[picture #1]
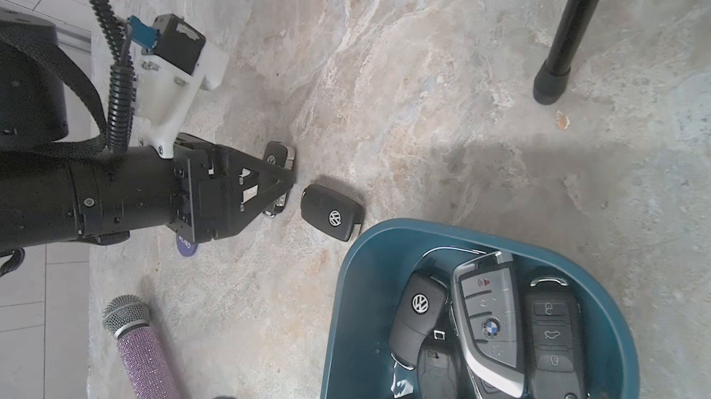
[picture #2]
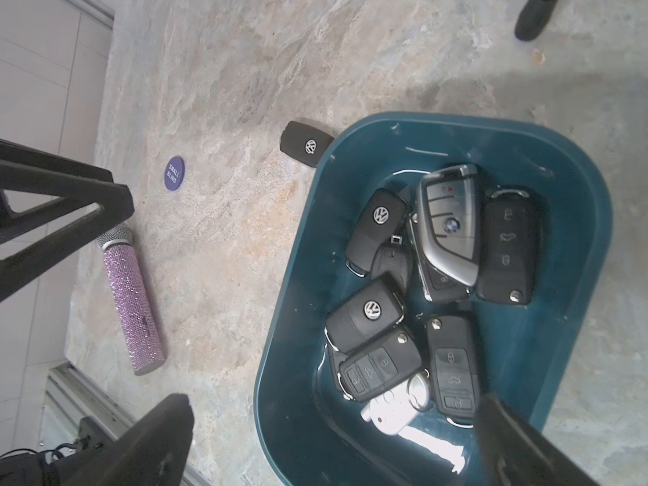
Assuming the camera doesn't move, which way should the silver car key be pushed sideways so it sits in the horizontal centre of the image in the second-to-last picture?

left

